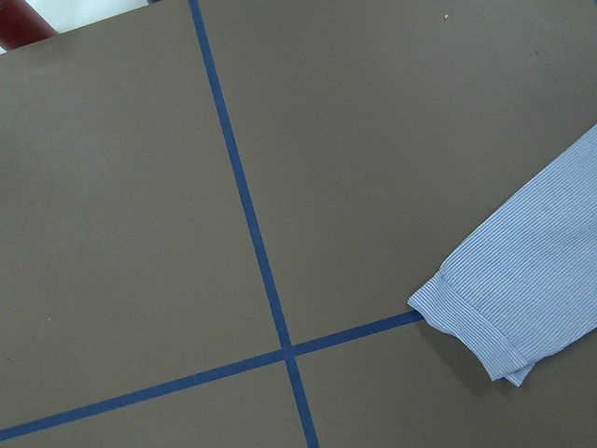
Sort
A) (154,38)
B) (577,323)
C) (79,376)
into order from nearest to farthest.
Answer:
(577,323) → (79,376) → (154,38)

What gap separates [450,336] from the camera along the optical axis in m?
0.39

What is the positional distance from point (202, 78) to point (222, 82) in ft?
0.07

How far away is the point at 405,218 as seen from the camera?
414mm

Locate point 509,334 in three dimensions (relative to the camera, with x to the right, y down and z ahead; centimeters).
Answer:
(18.3, 9.4, 37.5)

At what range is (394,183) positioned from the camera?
0.42m

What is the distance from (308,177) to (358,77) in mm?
118

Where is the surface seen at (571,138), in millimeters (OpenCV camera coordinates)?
(261, -84, 414)

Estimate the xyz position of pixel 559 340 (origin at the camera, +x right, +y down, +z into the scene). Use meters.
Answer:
(0.225, 0.098, 0.375)

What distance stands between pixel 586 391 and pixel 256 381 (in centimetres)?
29.0

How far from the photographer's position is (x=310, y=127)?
1.441ft

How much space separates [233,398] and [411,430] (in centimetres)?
16.2

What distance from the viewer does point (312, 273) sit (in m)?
0.41

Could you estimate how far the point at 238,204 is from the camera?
43.1cm

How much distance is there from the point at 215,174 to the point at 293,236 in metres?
0.10

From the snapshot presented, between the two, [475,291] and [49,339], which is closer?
[475,291]

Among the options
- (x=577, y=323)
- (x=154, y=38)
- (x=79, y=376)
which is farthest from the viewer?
(x=154, y=38)

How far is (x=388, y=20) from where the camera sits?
452 mm

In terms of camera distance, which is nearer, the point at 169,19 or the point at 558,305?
the point at 558,305

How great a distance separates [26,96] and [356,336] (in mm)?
435

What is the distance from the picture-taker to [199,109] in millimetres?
453

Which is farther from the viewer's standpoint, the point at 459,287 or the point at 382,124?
the point at 382,124

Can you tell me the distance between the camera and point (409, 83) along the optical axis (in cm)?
43.8
